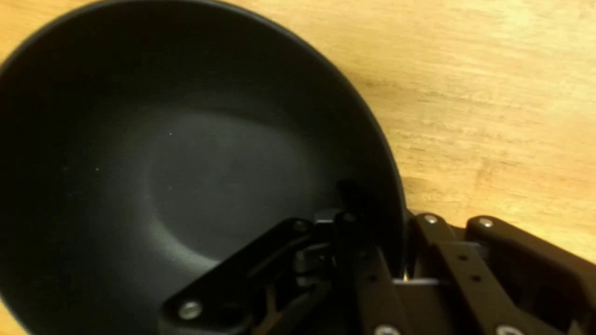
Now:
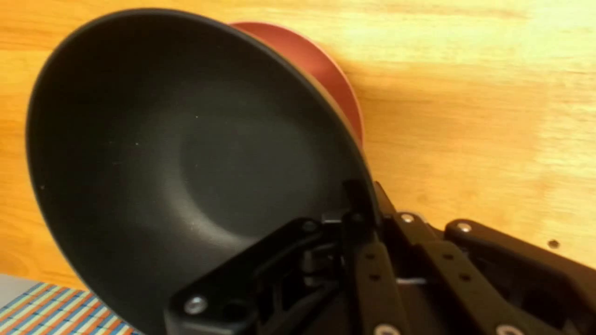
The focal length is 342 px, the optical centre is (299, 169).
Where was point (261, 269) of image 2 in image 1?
on the gripper
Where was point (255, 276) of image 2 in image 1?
on the gripper
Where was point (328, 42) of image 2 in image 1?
out of view
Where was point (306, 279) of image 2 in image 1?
on the gripper
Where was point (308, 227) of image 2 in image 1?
on the gripper
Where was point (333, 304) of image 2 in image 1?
on the gripper
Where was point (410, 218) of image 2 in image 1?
on the gripper
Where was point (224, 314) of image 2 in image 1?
on the gripper
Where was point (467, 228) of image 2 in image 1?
on the gripper
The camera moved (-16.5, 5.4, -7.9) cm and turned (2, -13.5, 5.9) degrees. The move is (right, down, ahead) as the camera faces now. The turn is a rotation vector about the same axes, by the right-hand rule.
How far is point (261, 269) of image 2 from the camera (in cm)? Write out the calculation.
In image 1: it moves with the camera, so can't triangulate
Depth ~ 9.7 cm
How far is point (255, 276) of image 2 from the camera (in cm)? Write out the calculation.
In image 1: it moves with the camera, so can't triangulate
Depth ~ 9.5 cm
